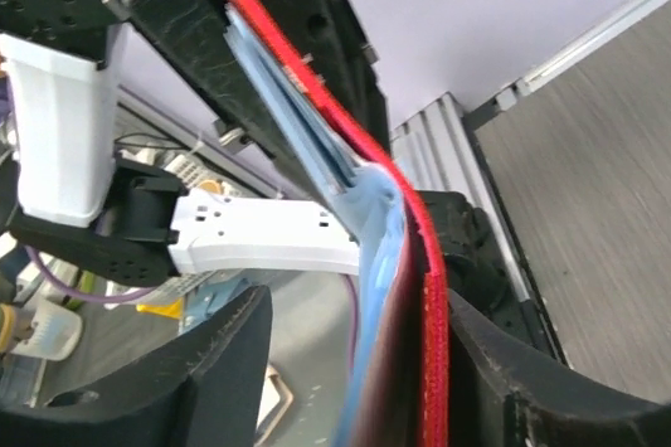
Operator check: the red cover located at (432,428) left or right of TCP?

right

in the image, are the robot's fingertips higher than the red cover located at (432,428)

yes

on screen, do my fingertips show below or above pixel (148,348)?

above

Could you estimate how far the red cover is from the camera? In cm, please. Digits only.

10.1

